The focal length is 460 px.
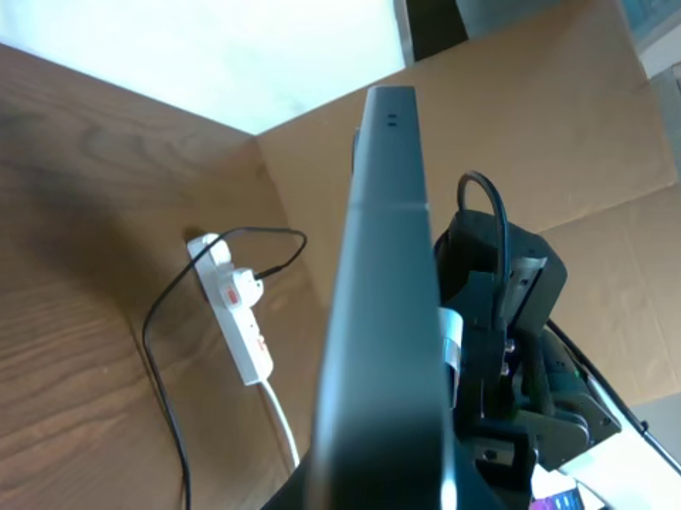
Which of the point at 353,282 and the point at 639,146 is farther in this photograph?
the point at 639,146

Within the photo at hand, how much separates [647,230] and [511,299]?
0.827 m

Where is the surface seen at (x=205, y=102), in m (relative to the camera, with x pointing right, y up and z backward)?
(-0.215, 0.245, -0.761)

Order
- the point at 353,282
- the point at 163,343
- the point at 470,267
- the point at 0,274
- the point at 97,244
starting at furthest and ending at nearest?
1. the point at 163,343
2. the point at 97,244
3. the point at 0,274
4. the point at 470,267
5. the point at 353,282

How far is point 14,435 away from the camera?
0.328 m

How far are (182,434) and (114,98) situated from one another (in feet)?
1.313

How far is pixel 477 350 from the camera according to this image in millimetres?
249

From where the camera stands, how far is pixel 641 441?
292 mm

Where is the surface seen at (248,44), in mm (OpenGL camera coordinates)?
(-118, 275, -614)

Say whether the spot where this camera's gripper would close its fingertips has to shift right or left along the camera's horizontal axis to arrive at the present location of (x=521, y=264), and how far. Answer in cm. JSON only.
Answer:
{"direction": "right", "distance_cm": 9.0}

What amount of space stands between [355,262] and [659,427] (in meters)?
4.351

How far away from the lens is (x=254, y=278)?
62.9 cm

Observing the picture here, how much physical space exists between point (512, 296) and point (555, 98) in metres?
0.799

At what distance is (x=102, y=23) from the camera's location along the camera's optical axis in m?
0.465

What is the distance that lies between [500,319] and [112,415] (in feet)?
1.116

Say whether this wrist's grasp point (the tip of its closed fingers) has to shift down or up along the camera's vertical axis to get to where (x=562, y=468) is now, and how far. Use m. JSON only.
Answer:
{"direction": "down", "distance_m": 0.105}

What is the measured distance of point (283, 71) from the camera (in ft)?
2.450

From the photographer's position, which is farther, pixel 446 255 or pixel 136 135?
pixel 136 135

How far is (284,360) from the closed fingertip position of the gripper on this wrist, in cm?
70.1

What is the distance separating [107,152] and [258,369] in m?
0.320

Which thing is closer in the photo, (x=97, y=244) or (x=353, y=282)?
(x=353, y=282)

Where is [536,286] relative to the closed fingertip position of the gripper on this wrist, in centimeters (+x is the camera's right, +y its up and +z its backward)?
(10.2, 1.6, -15.3)

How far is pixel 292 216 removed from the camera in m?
1.058

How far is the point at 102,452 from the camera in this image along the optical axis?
38.6 centimetres

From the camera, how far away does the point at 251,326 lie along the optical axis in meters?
0.648

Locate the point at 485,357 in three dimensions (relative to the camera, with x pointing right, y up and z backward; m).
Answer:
(0.082, -0.058, -0.251)

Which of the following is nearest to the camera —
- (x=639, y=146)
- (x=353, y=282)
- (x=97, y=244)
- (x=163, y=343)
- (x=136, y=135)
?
(x=353, y=282)
